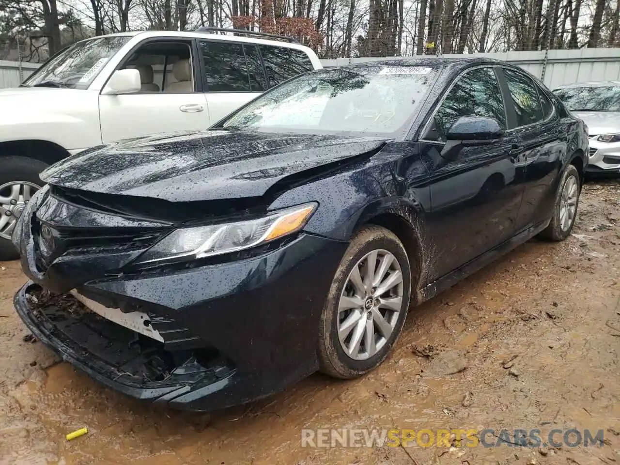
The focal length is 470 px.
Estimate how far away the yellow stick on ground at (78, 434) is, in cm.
195.4
